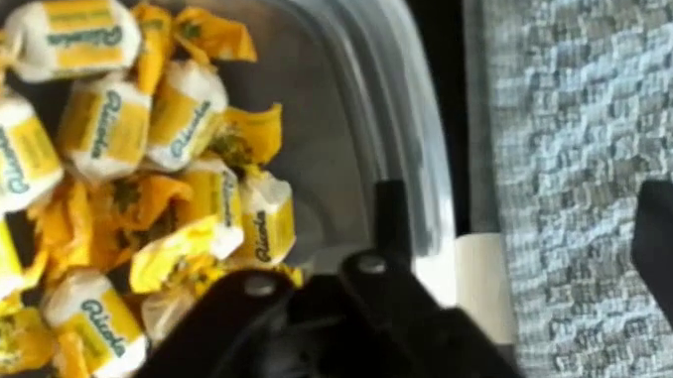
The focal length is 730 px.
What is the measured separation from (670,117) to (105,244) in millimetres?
139

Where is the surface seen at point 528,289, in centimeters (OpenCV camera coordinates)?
(5.2, 2.7, 19.3)

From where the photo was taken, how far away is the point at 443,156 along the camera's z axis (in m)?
0.183

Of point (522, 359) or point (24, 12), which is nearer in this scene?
point (24, 12)

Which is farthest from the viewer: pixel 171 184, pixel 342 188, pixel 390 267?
pixel 342 188

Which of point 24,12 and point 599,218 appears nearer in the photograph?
point 24,12

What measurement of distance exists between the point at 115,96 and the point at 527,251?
0.355ft

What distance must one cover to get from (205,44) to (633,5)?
100 millimetres

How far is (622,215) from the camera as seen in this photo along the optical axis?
186 millimetres

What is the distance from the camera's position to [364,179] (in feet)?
0.587

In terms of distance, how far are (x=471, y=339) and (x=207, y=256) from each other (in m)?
0.081

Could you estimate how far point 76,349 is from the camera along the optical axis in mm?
165

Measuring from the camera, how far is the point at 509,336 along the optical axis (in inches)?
7.99

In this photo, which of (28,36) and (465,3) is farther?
(465,3)

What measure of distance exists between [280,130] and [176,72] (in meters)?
0.028

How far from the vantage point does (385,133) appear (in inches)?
6.79

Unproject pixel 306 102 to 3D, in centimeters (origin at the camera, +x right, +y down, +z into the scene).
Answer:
(-0.7, -2.0, 17.2)

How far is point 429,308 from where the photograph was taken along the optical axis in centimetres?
10.6

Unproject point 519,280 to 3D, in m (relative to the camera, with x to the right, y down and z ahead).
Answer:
(0.049, 0.024, 0.192)

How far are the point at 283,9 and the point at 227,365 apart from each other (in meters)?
0.088

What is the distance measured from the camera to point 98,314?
0.538 ft

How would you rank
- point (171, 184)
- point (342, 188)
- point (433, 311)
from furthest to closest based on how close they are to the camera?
point (342, 188), point (171, 184), point (433, 311)

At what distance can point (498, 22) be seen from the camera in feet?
0.552
